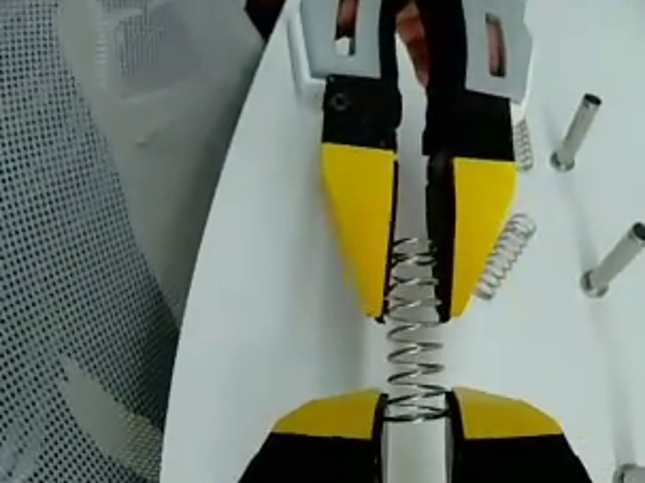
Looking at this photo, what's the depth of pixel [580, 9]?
About 0.361 m
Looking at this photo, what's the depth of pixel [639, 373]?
About 0.186 m
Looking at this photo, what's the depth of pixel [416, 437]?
About 0.188 m
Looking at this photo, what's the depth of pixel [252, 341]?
About 0.219 m
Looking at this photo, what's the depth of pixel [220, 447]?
About 0.192 m
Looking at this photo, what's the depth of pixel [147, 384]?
About 0.236 m
